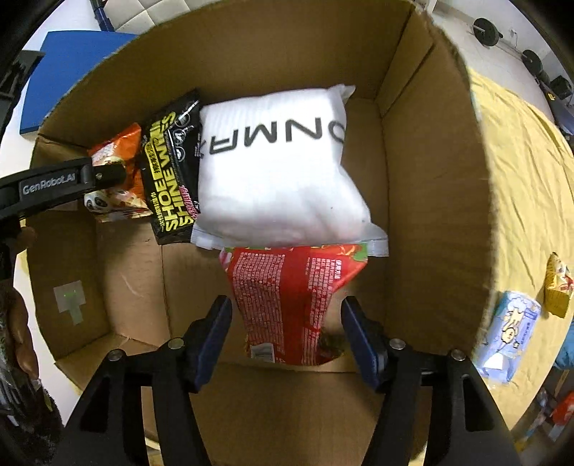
Work out whether the white pillow pack seen at (280, 161) or the spot seen at (172, 168) is the more distant one.
The spot seen at (172, 168) is deeper.

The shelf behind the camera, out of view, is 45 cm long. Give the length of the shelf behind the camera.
The shelf is 45 cm long.

In three-dimensional space, how far apart are the orange bag seen at (130, 199) and the white pillow pack seen at (280, 161)? Round it.
It comes to 14 cm.

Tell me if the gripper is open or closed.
The gripper is open.

How far is pixel (281, 343) to the cardboard box seen at (430, 161)? Round it.
About 14 cm apart.

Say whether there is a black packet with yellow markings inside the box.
Yes, there is.

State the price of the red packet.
I can't tell its price from the photo.

